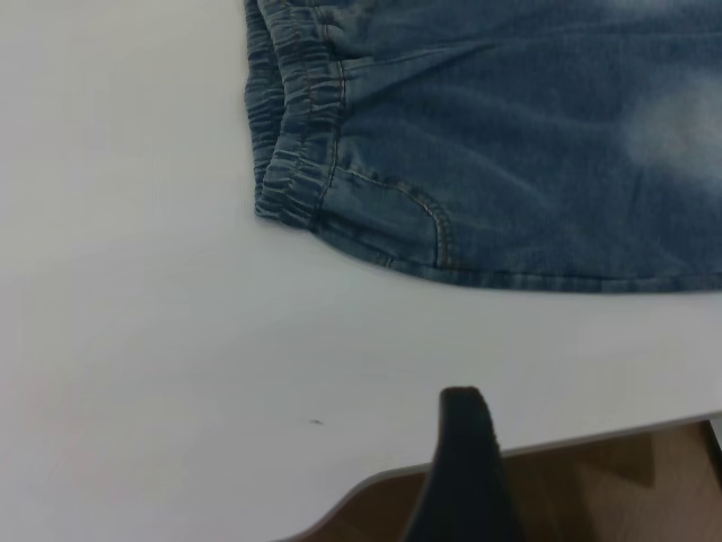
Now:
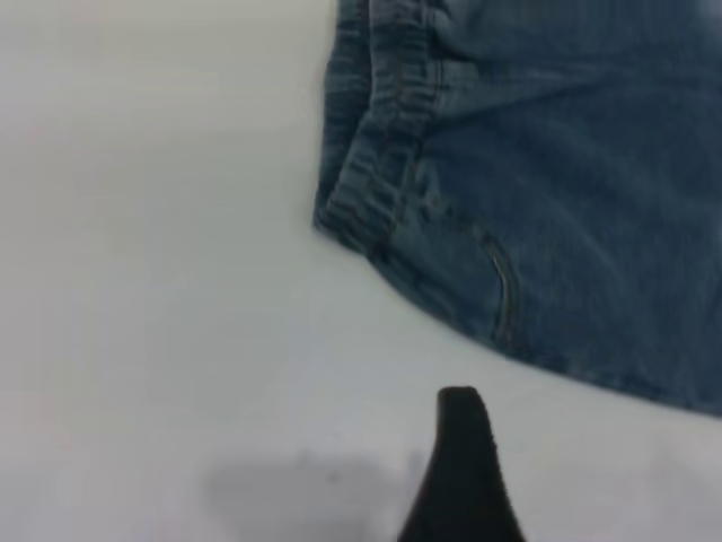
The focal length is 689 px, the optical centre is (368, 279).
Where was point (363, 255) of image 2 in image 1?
[306, 230]
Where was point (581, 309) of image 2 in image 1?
[513, 231]
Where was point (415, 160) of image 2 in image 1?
[336, 141]
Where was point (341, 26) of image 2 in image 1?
[252, 57]
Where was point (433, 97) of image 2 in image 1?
[340, 88]
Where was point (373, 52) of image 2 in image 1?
[282, 67]
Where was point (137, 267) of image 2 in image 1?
[108, 285]
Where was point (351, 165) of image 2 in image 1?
[278, 154]
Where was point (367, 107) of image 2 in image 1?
[284, 110]
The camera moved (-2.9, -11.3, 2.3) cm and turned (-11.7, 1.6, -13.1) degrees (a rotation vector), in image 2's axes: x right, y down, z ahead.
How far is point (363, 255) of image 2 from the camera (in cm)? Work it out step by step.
Match in image 1: (306, 230)
Lens distortion: small
With the camera's turn undone = (306, 230) rotated by (11.7, -1.6, 13.1) degrees = (314, 70)
Shift in y = 70 - 255 = -185 px
Pixels from centre = 70 - 279 = -209 px
Depth = (focal length · move down - pixels from centre · move ahead) / shift = (689 · (-11.3) - (-209) · 2.3) / (-185) = (-7785.7 - (-480.7)) / (-185) = -7305 / (-185) = 39.5 cm
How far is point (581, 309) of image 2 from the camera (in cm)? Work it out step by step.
Match in image 1: (513, 231)
Lens distortion: small
With the camera's turn undone = (513, 231) rotated by (11.7, -1.6, 13.1) degrees = (521, 121)
Shift in y = 121 - 309 = -188 px
Pixels from centre = 121 - 279 = -158 px
Depth = (focal length · move down - pixels from centre · move ahead) / shift = (689 · (-11.3) - (-158) · 2.3) / (-188) = (-7785.7 - (-363.4)) / (-188) = -7422.3 / (-188) = 39.5 cm
